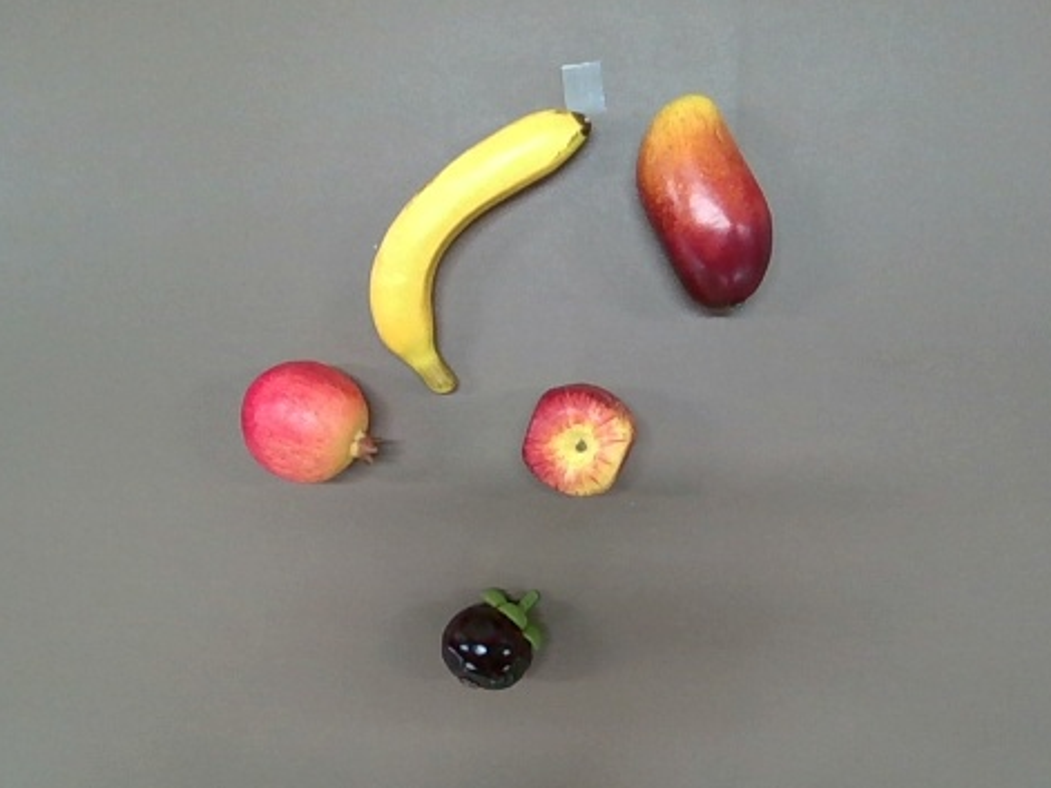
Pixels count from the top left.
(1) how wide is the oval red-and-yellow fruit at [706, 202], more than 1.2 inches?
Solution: yes
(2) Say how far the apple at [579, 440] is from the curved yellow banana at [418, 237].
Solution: 6.1 inches
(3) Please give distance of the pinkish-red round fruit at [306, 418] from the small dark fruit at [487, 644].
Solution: 7.2 inches
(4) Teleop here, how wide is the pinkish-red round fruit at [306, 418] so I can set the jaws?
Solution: 3.0 inches
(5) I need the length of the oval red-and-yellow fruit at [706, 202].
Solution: 4.5 inches
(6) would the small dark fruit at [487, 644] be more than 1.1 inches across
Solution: yes
